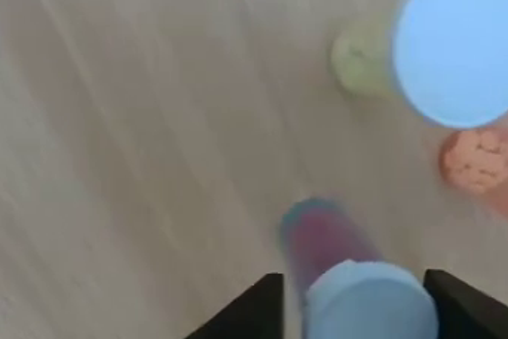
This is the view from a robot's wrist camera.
Operator: Picture-wise, does getting the pink white-capped vial at pixel x=345, y=298 to the yellow-green vial at pixel x=465, y=42 require moving it down or up? Return JSON.
Robot: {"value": "up"}
Operator: Judging by the photo, are the gripper fingertips left of the yellow-green vial at pixel x=465, y=42 or right of it? Return JSON.
Robot: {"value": "left"}
Operator: In image coordinates, is the yellow-green vial at pixel x=465, y=42 located right or left of the pink white-capped vial at pixel x=345, y=298? Return JSON.
Robot: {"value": "right"}
